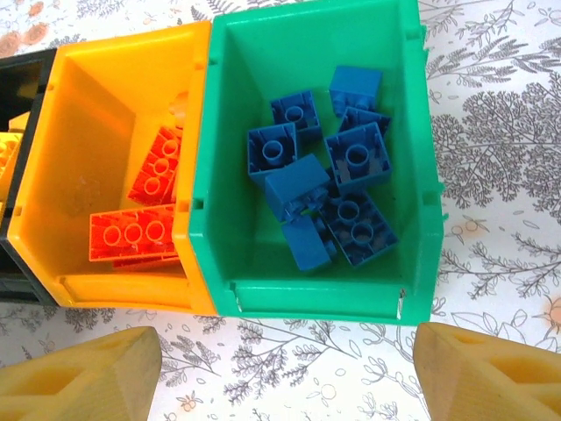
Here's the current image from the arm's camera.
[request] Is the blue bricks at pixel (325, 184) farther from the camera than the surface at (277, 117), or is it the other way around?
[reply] the surface at (277, 117)
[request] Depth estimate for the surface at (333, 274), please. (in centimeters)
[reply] 21.3 centimeters
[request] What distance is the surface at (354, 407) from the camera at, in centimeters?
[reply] 20.4 centimeters
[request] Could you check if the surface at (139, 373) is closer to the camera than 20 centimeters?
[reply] yes
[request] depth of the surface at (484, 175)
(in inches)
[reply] 8.7 inches
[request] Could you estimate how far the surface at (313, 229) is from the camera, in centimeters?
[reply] 20.4 centimeters
